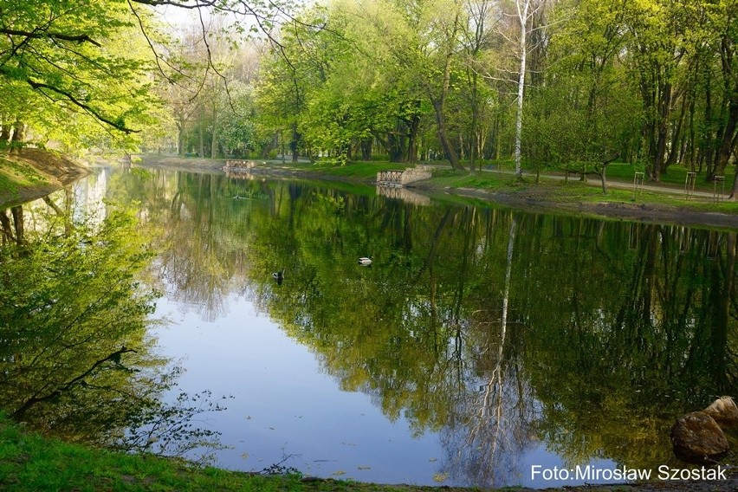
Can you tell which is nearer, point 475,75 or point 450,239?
point 450,239

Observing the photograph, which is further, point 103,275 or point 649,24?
point 649,24

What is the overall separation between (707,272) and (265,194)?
34169mm

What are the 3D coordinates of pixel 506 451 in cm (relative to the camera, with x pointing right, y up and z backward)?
(192, -287, -933)

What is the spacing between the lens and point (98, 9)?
16859mm

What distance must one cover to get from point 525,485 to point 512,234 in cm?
2394

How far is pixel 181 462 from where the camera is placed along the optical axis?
789cm

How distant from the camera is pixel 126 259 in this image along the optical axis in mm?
21062

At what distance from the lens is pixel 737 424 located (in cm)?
977

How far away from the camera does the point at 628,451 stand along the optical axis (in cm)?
932

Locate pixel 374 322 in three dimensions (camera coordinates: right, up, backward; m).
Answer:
(0.13, -1.75, -15.22)

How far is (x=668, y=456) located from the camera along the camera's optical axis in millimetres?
9117

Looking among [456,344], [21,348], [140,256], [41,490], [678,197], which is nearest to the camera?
[41,490]

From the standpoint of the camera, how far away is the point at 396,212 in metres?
39.7

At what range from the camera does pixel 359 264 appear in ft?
74.1

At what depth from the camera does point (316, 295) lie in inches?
699

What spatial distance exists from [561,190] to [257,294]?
33.8 m

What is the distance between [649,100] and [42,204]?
4158cm

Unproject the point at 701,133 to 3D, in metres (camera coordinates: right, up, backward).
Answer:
(23.81, 8.04, -47.84)

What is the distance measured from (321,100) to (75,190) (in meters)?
28.9

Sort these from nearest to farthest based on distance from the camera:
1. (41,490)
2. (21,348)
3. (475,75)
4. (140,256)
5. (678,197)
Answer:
(41,490) → (21,348) → (140,256) → (678,197) → (475,75)

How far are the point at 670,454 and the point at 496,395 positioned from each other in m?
2.86

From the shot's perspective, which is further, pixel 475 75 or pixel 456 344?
pixel 475 75
